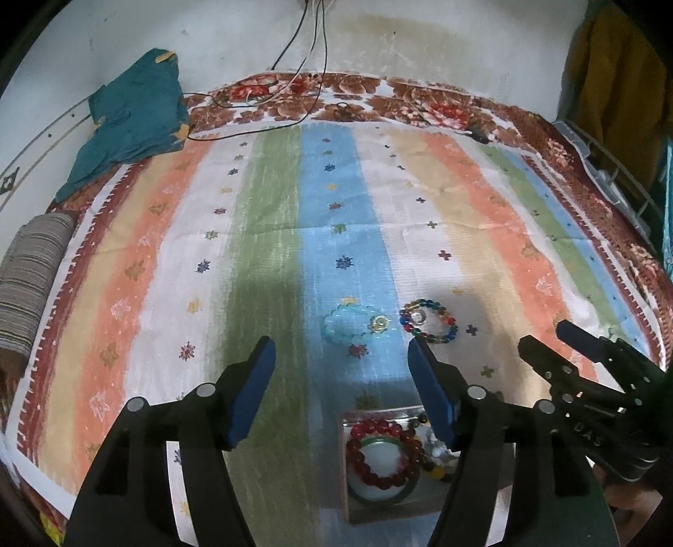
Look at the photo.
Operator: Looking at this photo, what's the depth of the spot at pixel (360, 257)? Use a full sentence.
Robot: From the viewpoint of this photo, the spot at pixel (360, 257) is 340 millimeters away.
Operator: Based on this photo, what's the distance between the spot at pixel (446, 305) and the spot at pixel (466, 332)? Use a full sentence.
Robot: A string stretched from the spot at pixel (446, 305) to the spot at pixel (466, 332) would measure 43 millimeters.
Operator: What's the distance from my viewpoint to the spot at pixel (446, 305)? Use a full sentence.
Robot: In this image, the depth of the spot at pixel (446, 305) is roughly 304 millimeters.
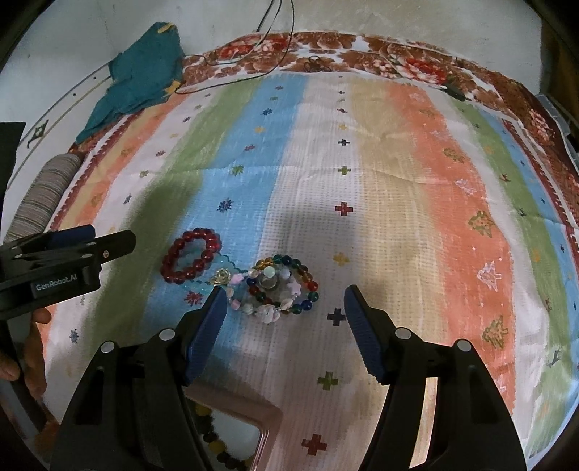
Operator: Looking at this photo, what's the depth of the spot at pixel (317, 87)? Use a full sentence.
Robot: From the viewpoint of this photo, the spot at pixel (317, 87) is 425 millimeters away.
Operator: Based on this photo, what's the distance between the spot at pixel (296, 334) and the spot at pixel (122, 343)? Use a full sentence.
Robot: A string stretched from the spot at pixel (296, 334) to the spot at pixel (122, 343) would measure 196 millimeters.
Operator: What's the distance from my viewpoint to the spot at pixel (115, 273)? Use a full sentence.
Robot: In this image, the depth of the spot at pixel (115, 273) is roughly 224 millimeters.
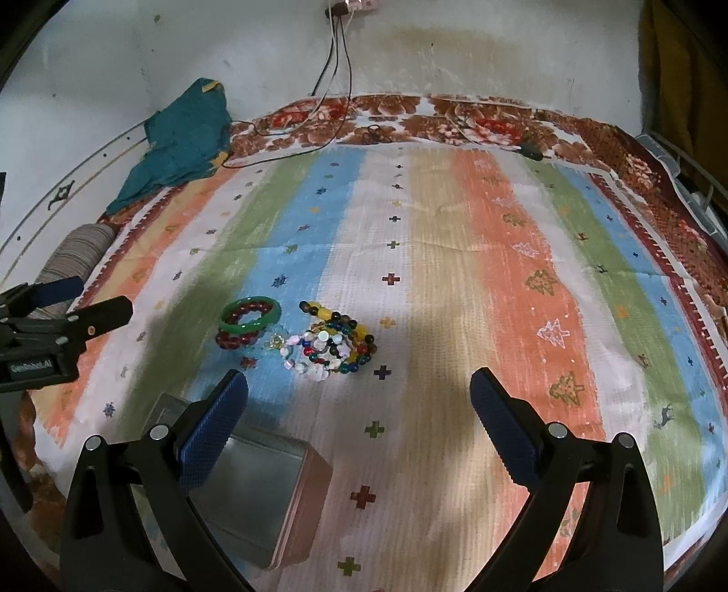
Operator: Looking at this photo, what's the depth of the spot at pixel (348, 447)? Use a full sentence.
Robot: From the viewpoint of this photo, the spot at pixel (348, 447) is 206 millimeters away.
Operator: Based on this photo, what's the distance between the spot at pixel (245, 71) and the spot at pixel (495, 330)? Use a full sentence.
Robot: A string stretched from the spot at pixel (245, 71) to the spot at pixel (495, 330) would measure 1163 millimeters.
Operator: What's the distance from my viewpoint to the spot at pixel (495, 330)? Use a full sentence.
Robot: In this image, the depth of the spot at pixel (495, 330) is roughly 266 millimeters.
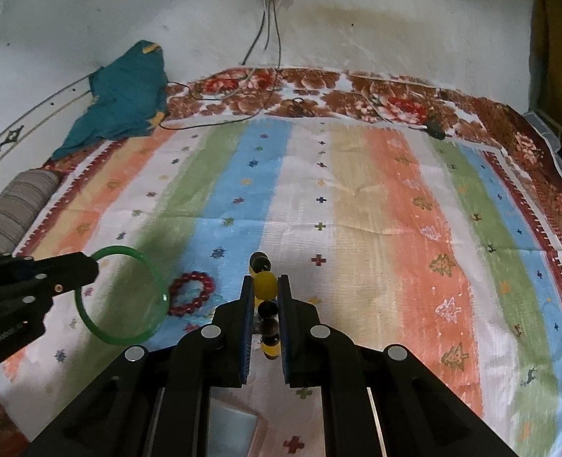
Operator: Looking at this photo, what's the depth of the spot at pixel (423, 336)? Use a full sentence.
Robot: From the viewpoint of this photo, the spot at pixel (423, 336) is 246 millimeters away.
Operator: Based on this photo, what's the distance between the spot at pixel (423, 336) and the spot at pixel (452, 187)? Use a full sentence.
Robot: A string stretched from the spot at pixel (423, 336) to the spot at pixel (452, 187) would measure 353 millimeters.
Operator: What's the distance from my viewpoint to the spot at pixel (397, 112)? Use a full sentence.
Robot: In this image, the depth of the spot at pixel (397, 112) is roughly 668 millimeters.
